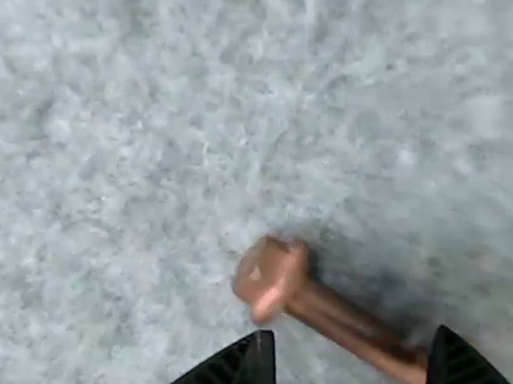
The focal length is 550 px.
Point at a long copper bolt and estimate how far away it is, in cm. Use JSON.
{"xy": [271, 279], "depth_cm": 11.6}
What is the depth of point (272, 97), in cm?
10.9
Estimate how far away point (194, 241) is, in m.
0.125
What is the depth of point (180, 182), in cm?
11.8
